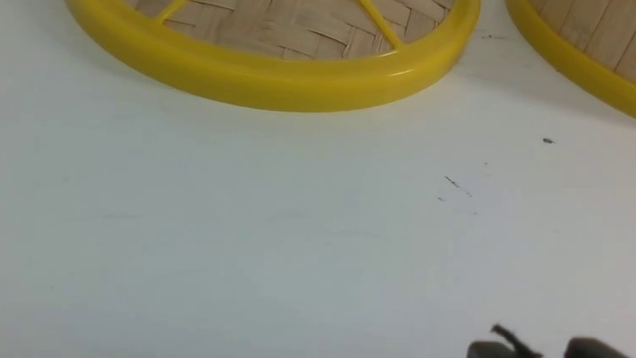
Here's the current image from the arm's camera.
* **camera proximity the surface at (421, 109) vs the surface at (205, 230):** the surface at (205, 230)
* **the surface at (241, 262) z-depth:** 270 millimeters
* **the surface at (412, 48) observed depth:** 368 millimeters
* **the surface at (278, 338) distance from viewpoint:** 249 millimeters
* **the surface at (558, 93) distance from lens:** 397 millimeters
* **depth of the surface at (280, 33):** 350 millimeters
